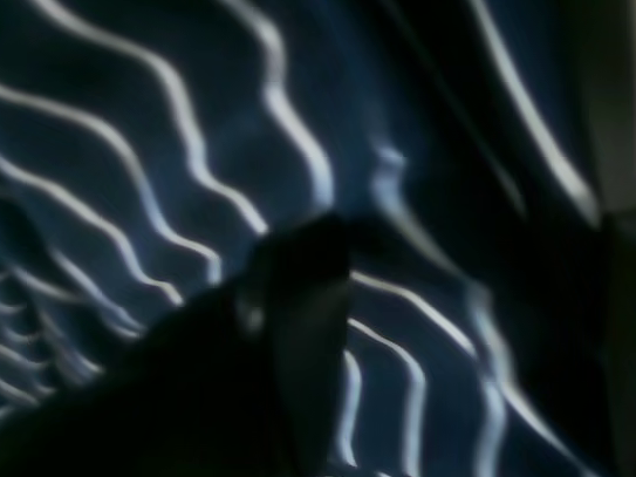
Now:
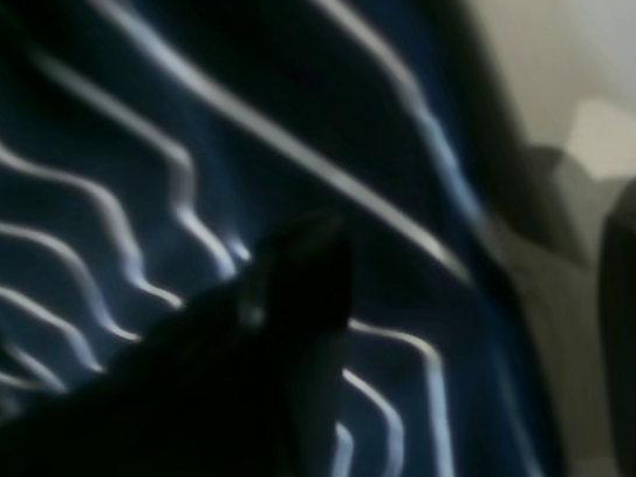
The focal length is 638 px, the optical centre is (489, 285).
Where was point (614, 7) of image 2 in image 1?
out of view
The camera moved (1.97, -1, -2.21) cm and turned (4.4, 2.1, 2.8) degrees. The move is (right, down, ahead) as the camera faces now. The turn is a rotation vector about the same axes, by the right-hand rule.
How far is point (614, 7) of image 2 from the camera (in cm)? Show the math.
Match in image 1: out of view, so can't triangulate
Depth ≈ 9.9 cm
